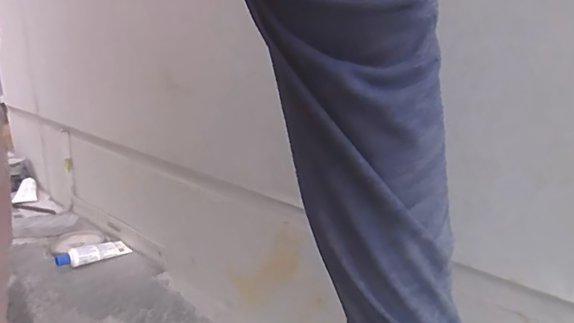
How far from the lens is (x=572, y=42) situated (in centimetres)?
28.6

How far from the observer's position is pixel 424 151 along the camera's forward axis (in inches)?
9.29

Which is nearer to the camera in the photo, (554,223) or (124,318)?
(554,223)

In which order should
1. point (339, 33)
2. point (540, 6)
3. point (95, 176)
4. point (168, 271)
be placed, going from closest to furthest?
point (339, 33) → point (540, 6) → point (168, 271) → point (95, 176)

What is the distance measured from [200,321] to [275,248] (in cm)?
15.7

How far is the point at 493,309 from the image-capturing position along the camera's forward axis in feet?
1.199

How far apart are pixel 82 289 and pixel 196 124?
31.8 centimetres

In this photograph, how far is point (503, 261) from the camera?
13.86 inches

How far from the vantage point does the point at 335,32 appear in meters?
0.212

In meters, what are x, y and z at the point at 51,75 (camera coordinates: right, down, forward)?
(-0.408, -0.148, 0.825)

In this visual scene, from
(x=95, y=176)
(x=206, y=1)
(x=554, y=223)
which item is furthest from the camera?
(x=95, y=176)

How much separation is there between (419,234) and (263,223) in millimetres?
321

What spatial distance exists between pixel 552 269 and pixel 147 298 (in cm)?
52.1

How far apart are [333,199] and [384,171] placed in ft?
0.109

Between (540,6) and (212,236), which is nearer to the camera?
(540,6)

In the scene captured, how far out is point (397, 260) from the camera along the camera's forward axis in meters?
0.254

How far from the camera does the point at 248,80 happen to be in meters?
0.521

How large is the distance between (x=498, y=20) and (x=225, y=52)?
303 millimetres

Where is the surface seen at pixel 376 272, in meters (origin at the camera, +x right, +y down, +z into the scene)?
(0.049, 0.061, 0.260)

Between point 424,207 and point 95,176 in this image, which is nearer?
point 424,207

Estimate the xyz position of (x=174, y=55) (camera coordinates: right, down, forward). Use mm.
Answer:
(-139, -131, 590)

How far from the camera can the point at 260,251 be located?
567 millimetres

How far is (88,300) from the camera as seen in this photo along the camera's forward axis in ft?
2.197
